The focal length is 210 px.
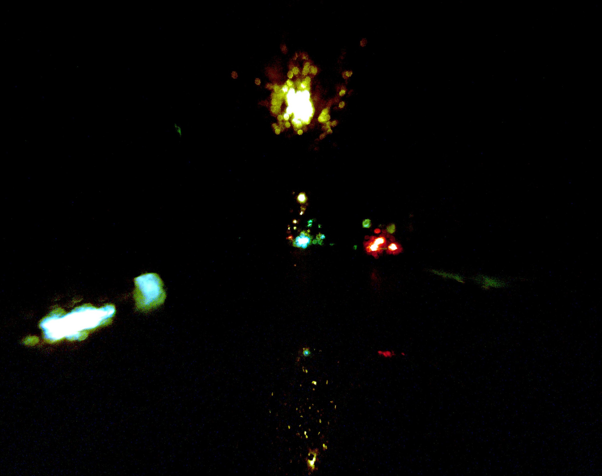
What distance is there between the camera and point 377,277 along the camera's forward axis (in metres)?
8.70

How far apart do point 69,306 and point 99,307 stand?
272 millimetres

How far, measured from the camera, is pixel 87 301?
110 inches

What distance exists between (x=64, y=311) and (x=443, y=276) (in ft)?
26.5

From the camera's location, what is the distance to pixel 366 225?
24779mm

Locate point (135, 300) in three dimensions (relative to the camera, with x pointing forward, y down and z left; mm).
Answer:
(4027, 1155, 3083)

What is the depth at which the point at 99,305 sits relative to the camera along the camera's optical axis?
2.83m

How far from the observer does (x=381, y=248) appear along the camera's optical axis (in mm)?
13333

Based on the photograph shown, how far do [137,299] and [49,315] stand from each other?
180cm

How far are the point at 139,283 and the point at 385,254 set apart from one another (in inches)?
485

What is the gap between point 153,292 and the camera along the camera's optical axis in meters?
4.04

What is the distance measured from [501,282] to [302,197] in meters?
34.3

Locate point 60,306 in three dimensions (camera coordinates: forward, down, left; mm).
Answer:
(2490, 794, 2783)

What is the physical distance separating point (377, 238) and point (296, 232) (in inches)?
779

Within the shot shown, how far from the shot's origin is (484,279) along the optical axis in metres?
5.34

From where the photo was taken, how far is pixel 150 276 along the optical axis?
3.95 metres

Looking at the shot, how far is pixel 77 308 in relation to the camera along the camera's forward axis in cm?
255

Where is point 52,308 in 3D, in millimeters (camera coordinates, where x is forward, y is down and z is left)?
(2411, 782, 2786)
